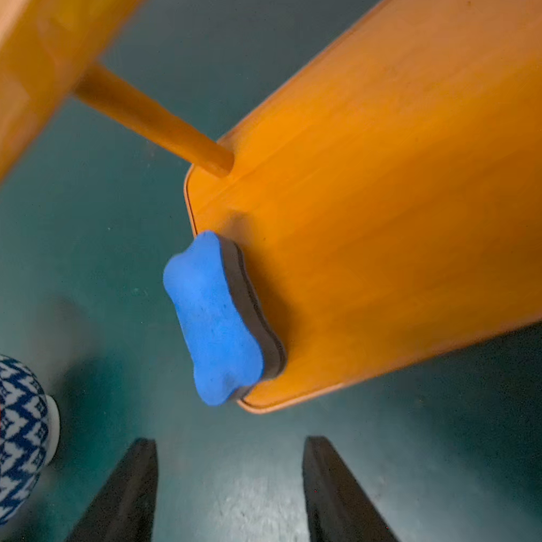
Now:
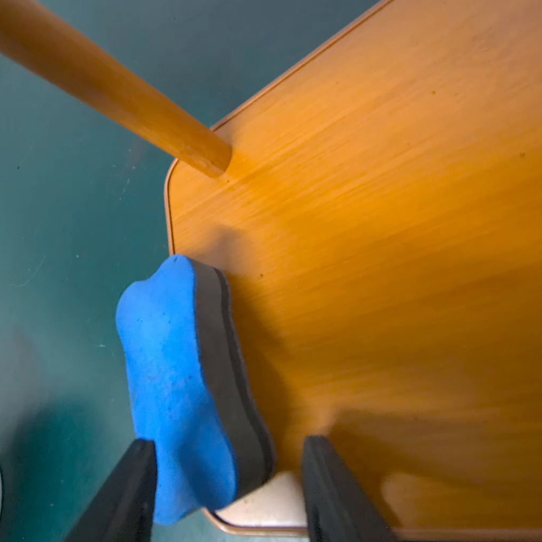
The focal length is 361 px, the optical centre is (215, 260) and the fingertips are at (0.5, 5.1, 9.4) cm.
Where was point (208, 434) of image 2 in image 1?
[240, 341]
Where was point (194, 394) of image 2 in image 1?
[228, 318]
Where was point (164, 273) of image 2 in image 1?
[196, 246]
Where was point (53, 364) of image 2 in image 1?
[95, 320]
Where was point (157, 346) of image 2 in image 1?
[198, 292]
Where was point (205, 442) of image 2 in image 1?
[239, 347]
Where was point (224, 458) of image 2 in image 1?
[254, 352]
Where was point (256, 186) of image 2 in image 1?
[253, 180]
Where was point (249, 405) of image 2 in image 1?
[264, 322]
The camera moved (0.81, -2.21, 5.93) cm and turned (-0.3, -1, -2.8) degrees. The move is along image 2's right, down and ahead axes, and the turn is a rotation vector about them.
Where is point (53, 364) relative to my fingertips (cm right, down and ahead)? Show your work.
Same point in image 1: (95, 320)
Lens distortion: small
Without the rotation = (95, 320) rotated by (0.3, 1, 2.8) degrees = (99, 312)
Disparity in y = 312 − 364 = -52 px
Pixels from centre = 312 − 260 = 52 px
Depth = (focal length × move down − pixels from centre × move ahead) ÷ disparity = (361 × (-2.21) − 52 × 5.93) ÷ (-52) = (-797.81 − 308.36) ÷ (-52) = -1106.17 ÷ (-52) = 21.3 cm
Right of the camera ≈ -9.6 cm
Down from the camera ≈ 5.7 cm
Offset = (right, down, depth) − fingertips = (-9.6, 5.7, 21.3) − (0.5, 5.1, 9.4) = (-10.1, 0.6, 11.9) cm
Would closing now pinch that exact spot? no
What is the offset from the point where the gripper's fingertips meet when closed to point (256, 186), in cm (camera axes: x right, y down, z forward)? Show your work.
Same point in image 1: (253, 180)
Lens distortion: small, but non-square pixels can throw off triangulation
Depth ≈ 13.9 cm
Right of the camera ≈ 1.6 cm
Down from the camera ≈ -2.7 cm
Offset = (right, down, depth) − fingertips = (1.6, -2.7, 13.9) − (0.5, 5.1, 9.4) = (1.1, -7.8, 4.5) cm
Would closing now pinch that exact spot? no
